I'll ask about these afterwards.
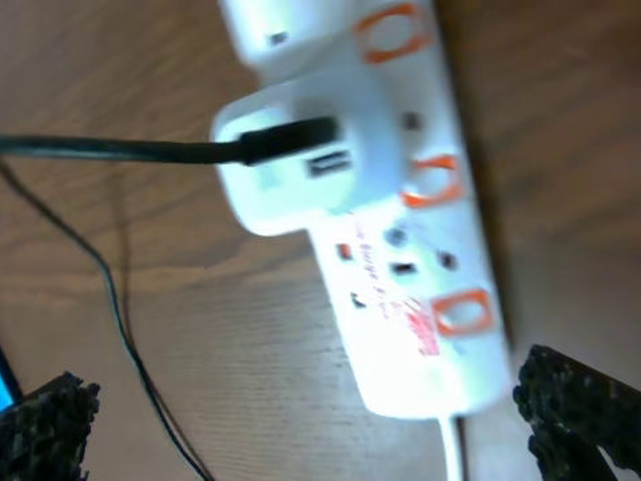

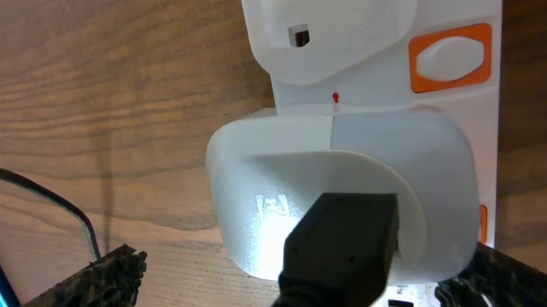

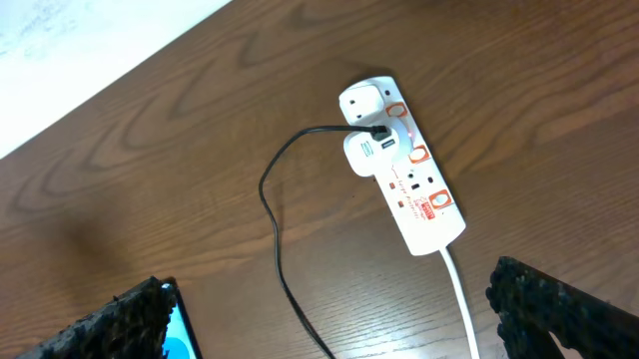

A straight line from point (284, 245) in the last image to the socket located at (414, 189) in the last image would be 0.184 m long.
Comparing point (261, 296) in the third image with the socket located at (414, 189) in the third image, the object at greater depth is point (261, 296) in the third image.
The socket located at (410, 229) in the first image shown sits 0.166 m from the camera.
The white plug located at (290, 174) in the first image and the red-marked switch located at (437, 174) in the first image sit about 0.054 m from each other.
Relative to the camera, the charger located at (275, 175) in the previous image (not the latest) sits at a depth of 0.068 m.
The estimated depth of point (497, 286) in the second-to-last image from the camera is 0.064 m.
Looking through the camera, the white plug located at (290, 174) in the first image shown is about 0.139 m away.
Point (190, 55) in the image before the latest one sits 0.134 m from the camera.
